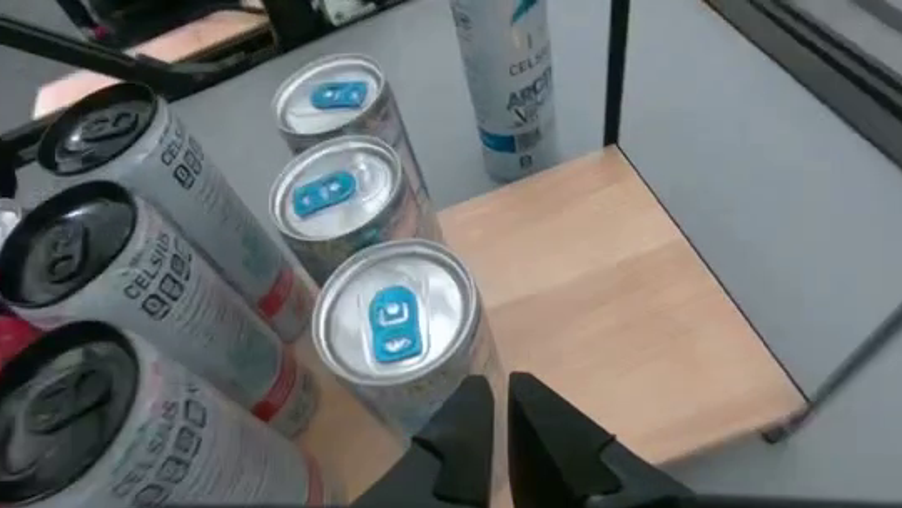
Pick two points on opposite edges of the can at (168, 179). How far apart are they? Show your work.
Physical size ≈ 13.3 cm
Opposite edges: (68, 109), (294, 269)
Size in the image = √((294 - 68)² + (269 - 109)²) = 277 px
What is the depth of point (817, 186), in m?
0.356
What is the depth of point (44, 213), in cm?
19.7
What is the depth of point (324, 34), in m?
0.577
